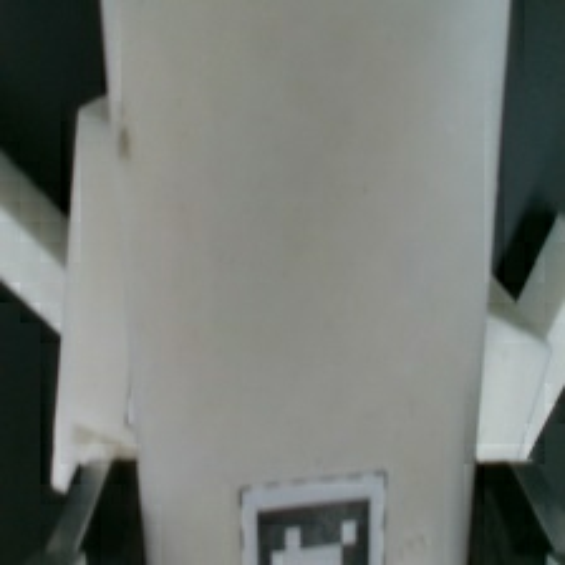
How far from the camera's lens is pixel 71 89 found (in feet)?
0.686

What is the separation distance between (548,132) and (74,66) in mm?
254

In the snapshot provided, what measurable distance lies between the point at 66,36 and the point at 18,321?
0.321 ft

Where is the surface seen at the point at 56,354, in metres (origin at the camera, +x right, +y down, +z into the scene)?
(-0.135, 0.025, 0.236)

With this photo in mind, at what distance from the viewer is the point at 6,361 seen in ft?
0.774

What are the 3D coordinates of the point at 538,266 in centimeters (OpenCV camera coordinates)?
(14.4, -0.4, 22.8)

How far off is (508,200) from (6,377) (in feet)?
0.977

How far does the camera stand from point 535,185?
0.223m

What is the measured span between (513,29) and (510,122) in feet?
0.089

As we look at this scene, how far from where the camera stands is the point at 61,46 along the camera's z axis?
0.205 metres

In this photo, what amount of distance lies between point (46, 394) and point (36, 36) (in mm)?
116

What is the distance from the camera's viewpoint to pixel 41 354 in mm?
236

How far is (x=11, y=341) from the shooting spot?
0.234 metres

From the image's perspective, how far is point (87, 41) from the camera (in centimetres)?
20.5

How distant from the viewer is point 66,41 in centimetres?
20.5

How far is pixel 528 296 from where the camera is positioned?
0.750 feet

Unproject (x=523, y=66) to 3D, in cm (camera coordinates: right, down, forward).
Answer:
(12.6, -6.3, 21.2)
